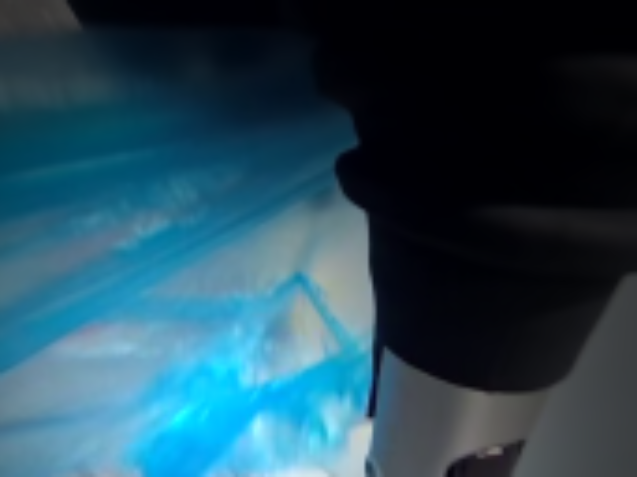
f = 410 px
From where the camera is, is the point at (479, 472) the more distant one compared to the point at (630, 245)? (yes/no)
yes
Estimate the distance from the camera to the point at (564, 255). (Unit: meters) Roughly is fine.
about 0.08 meters
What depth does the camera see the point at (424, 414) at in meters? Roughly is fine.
about 0.11 meters
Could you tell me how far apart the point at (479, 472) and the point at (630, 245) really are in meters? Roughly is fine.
about 0.07 meters
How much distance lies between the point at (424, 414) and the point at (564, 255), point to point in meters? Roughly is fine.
about 0.06 meters
